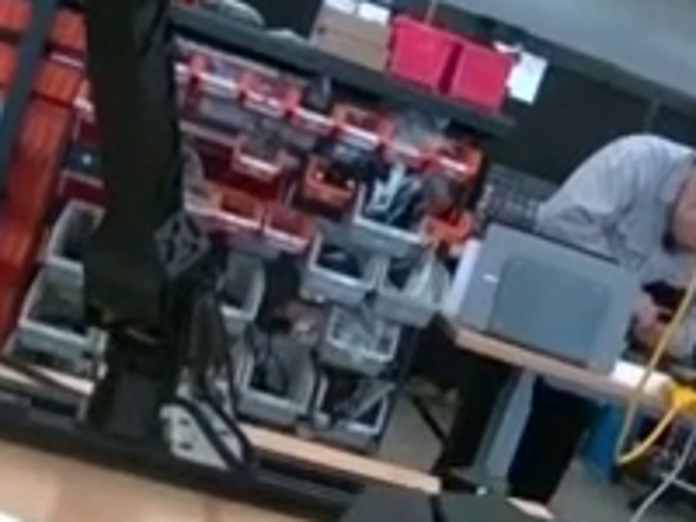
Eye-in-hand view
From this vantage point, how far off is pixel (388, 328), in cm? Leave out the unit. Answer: 230.9
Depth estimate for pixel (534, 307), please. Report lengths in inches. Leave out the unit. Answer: 90.0
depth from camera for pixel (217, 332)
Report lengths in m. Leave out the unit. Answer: 0.767
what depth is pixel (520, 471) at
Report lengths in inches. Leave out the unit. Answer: 101.9
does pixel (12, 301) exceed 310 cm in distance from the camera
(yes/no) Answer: no
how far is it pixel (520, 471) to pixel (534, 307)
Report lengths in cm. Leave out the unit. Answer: 49.4
